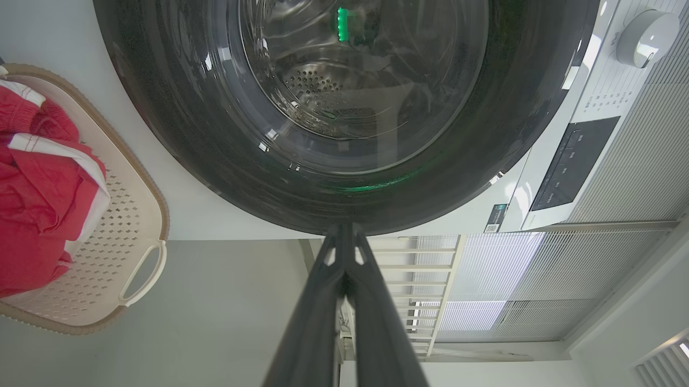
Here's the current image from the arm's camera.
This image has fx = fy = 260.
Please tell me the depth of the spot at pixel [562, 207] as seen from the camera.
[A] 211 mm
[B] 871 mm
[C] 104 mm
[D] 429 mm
[D] 429 mm

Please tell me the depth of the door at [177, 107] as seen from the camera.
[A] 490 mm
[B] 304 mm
[B] 304 mm

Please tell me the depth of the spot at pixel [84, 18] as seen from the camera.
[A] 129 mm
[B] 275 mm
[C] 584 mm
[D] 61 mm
[B] 275 mm

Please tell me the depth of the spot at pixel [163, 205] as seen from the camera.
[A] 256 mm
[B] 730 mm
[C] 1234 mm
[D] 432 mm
[D] 432 mm

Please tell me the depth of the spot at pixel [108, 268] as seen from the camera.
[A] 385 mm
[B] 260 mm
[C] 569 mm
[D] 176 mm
[A] 385 mm

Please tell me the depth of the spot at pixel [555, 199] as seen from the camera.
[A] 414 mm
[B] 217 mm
[A] 414 mm

